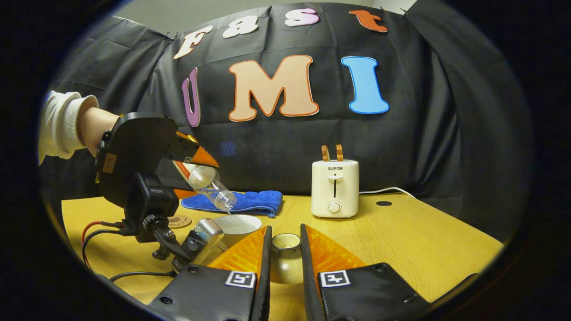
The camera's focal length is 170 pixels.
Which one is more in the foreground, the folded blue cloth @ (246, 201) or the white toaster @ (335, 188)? the white toaster
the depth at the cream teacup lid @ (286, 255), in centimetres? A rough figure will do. 11 cm
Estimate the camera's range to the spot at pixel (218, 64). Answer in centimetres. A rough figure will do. 73 cm
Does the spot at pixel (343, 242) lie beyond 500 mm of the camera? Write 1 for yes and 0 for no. 0
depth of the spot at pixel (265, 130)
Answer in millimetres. 685 mm
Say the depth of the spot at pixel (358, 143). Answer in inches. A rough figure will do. 23 in
